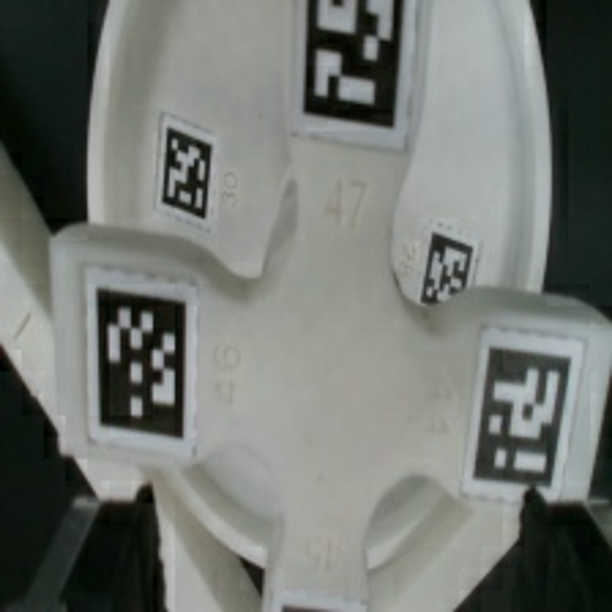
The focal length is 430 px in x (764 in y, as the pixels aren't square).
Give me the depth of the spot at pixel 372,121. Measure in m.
0.092 m

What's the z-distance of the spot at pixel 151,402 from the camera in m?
0.102 m

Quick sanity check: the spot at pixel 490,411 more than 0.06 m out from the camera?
Yep

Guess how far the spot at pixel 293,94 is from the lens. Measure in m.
0.091 m

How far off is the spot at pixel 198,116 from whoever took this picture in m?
0.196 m

